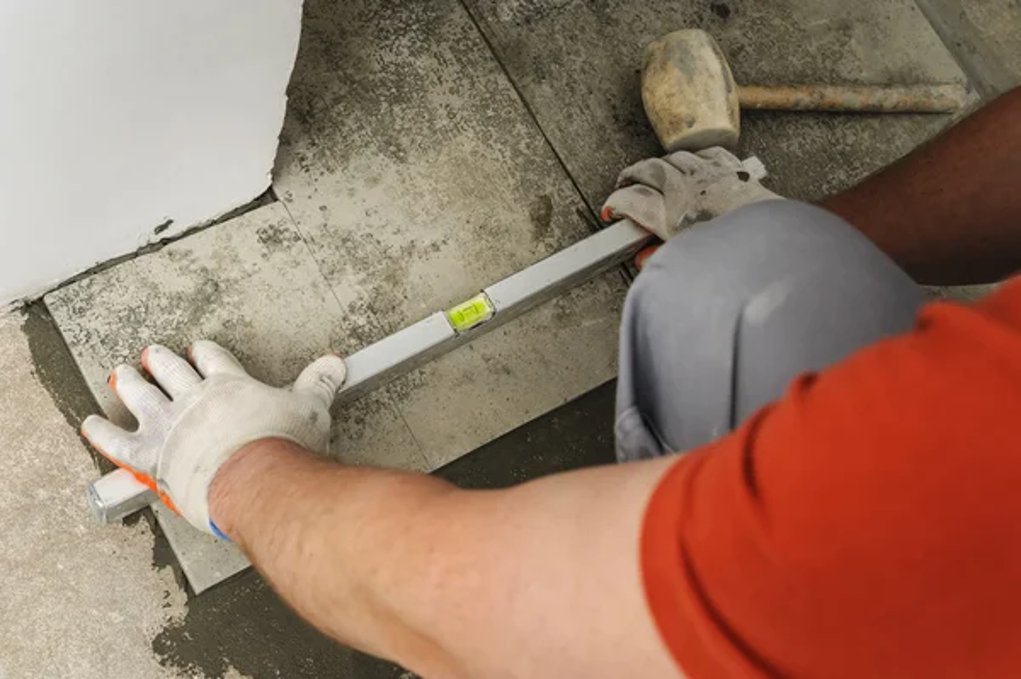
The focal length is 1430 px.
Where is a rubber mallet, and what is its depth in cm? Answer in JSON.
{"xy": [717, 99], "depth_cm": 123.8}
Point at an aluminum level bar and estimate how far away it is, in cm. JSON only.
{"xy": [431, 339], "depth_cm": 116.4}
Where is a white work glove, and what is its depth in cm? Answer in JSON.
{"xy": [208, 421], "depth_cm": 106.9}
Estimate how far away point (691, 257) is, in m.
0.93
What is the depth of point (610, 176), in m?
1.29
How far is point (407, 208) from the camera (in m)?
1.23
